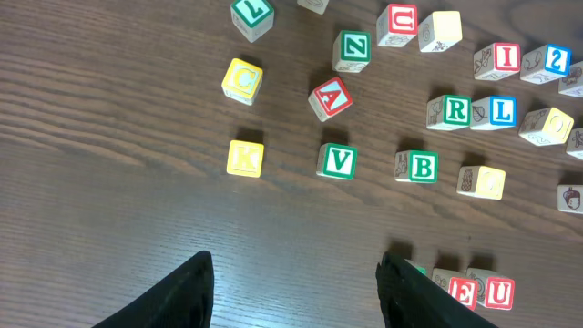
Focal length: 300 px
Counting items across the picture from one side, which side, left or right, should you count from for the small wooden cube at [547, 124] to be counted before the yellow cube at [246, 151]?
Right
A tray lid slides in from the camera's right side. Which is hidden last: the red-lettered cube at [331, 100] or the small wooden cube at [547, 124]?
The red-lettered cube
